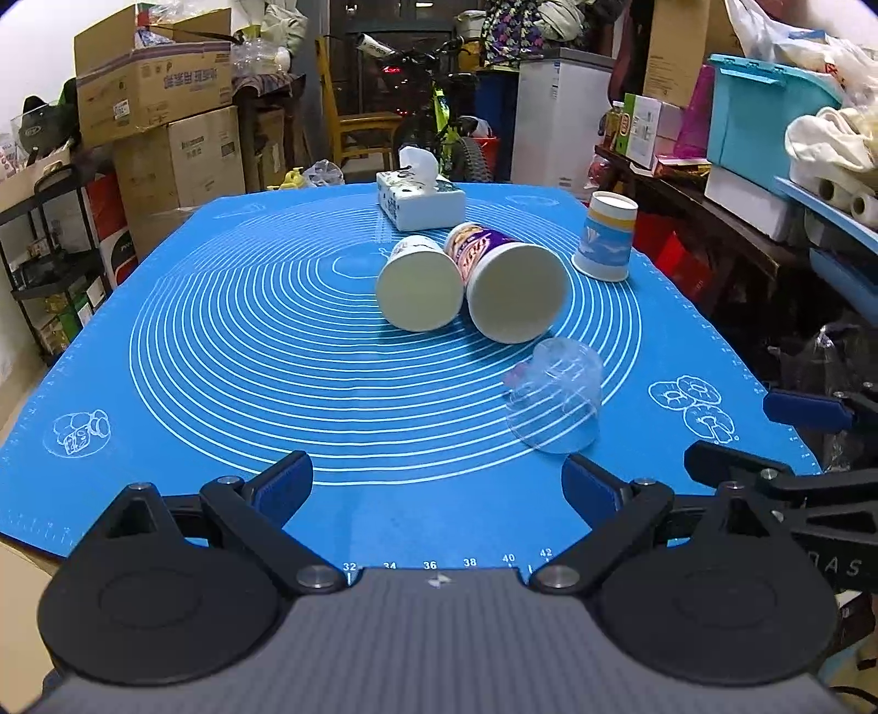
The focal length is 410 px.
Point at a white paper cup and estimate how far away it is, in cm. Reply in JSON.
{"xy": [420, 283], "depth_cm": 30.8}
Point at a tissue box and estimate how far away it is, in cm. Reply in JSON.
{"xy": [420, 201], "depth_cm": 47.6}
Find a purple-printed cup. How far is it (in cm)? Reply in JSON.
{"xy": [508, 289], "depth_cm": 29.3}
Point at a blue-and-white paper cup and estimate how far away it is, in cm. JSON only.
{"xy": [607, 236], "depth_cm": 39.1}
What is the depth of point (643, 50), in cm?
91.6
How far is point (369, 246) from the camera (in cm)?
46.0
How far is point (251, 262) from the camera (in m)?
0.433
